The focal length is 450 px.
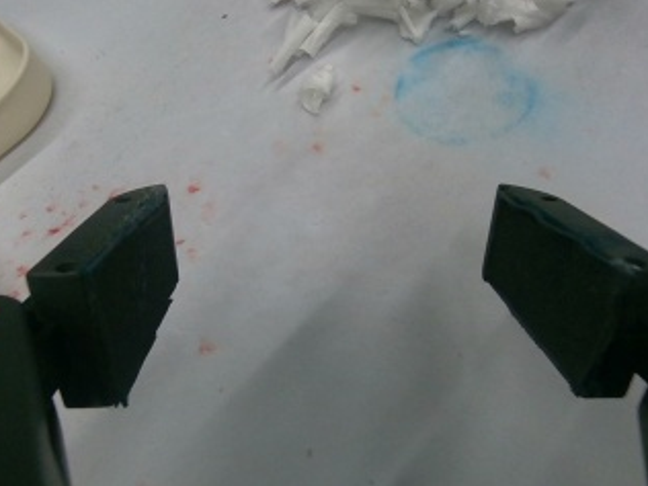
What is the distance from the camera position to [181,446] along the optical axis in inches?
4.51

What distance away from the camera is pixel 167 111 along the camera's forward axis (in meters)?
0.178

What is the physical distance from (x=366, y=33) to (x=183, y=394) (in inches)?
5.75

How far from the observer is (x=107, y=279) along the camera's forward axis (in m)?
0.076

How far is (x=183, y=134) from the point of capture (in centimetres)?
17.0

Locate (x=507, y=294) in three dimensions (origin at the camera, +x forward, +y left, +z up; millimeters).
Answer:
(96, -39, -11)

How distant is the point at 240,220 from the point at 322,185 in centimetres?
2.9

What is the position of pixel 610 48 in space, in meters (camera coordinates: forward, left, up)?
(0.149, -0.094, 0.064)

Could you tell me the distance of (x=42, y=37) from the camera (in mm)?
226

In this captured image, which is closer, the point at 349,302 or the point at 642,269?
the point at 642,269

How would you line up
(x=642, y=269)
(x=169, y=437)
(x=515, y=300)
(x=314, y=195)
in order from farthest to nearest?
(x=314, y=195) → (x=169, y=437) → (x=515, y=300) → (x=642, y=269)

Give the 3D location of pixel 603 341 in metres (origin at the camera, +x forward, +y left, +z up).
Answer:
(0.073, -0.045, -0.016)

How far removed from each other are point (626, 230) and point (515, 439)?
63mm

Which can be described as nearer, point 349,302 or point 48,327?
point 48,327

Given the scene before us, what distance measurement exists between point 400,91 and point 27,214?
148 mm

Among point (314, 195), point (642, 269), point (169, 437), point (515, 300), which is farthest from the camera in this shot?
point (314, 195)

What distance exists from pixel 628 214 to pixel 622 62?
0.058 meters

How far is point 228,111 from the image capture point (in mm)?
170

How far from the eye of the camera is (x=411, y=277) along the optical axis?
0.409ft

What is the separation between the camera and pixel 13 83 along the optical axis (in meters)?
0.176

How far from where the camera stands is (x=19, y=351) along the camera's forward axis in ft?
0.202

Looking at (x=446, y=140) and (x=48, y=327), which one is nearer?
(x=48, y=327)

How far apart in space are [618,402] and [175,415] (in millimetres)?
108
